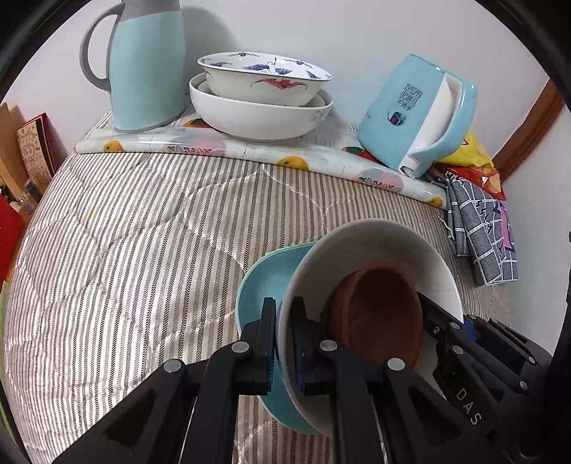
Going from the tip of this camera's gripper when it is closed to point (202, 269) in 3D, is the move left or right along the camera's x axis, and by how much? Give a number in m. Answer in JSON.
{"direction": "left", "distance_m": 0.070}

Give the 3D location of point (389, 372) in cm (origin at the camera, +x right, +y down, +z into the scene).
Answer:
(3.9, 4.4, 6.3)

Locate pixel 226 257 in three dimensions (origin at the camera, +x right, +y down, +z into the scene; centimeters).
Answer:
(-5.1, 0.9, 19.4)

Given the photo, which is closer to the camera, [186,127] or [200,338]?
[200,338]

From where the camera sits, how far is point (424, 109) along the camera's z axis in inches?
8.38

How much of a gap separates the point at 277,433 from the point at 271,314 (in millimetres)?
124

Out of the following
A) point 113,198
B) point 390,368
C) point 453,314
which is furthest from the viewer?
point 113,198

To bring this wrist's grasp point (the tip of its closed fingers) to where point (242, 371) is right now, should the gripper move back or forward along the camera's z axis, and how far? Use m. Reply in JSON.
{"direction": "back", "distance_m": 0.061}

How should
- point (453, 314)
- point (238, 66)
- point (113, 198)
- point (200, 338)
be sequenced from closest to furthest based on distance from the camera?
1. point (453, 314)
2. point (200, 338)
3. point (113, 198)
4. point (238, 66)

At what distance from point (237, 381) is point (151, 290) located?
13.9cm

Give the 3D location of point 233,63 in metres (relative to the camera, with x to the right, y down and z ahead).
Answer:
(-0.077, -0.291, 0.246)

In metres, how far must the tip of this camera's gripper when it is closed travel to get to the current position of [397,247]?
0.085

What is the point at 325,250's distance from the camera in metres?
0.112

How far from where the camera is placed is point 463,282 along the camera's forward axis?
0.834 ft

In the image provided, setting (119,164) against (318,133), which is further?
(318,133)

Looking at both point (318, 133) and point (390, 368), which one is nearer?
point (390, 368)

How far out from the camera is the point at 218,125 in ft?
0.709

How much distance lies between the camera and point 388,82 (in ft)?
0.793

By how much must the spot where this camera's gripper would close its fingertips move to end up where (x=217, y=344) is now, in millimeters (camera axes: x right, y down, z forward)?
(-52, 42, 28)

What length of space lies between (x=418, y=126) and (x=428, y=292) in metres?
0.248

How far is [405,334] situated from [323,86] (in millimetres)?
410

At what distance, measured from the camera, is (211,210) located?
21.2 cm

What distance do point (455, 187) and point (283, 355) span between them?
0.359m

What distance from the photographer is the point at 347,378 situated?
0.061m

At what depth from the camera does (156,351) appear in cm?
14.3

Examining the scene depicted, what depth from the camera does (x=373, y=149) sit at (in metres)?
0.306

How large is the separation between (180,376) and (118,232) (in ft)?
0.610
